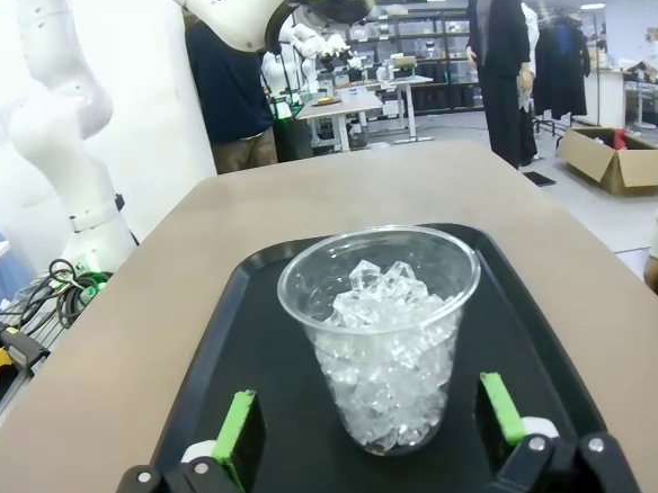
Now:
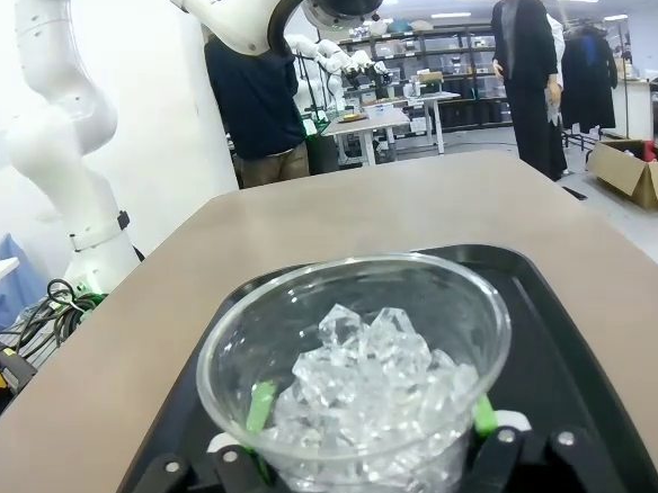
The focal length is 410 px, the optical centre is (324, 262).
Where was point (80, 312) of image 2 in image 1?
[80, 289]
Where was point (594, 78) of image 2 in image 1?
[567, 66]
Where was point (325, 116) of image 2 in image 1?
[298, 99]
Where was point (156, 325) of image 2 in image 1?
[172, 295]
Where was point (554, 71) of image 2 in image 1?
[527, 59]
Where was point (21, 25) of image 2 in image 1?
[25, 17]
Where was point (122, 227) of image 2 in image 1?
[118, 209]
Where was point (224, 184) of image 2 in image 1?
[203, 167]
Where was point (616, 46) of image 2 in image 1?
[592, 35]
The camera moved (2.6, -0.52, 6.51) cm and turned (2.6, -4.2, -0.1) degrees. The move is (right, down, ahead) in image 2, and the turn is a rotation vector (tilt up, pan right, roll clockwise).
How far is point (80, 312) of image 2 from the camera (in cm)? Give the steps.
In image 1: (80, 289)
Lens distortion: too large to triangulate
Depth by eye ≈ 62.3 cm
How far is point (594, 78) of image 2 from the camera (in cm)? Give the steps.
In image 1: (567, 66)
Lens distortion: too large to triangulate
Depth by eye ≈ 326.0 cm
